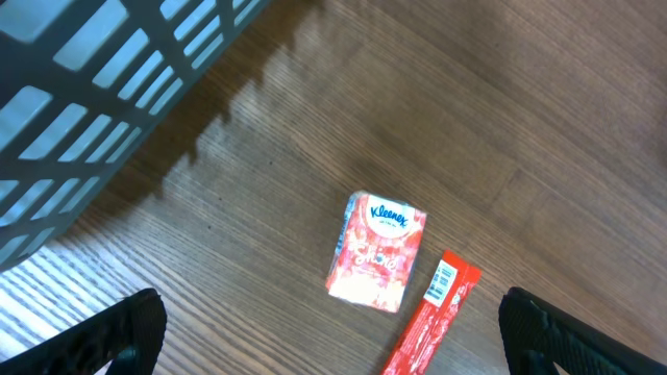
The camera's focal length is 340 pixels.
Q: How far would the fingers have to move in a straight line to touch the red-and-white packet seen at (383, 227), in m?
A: Estimated at 0.145 m.
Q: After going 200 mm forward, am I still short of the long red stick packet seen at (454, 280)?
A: nope
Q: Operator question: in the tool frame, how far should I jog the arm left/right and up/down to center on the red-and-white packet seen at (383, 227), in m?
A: To line the gripper up with the red-and-white packet seen at (383, 227) in its own frame, it should move 0.034 m to the right and 0.056 m down.
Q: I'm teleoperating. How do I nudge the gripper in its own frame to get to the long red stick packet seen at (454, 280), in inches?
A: Move the gripper 3.8 in to the right, 4.5 in down and 5.5 in forward.
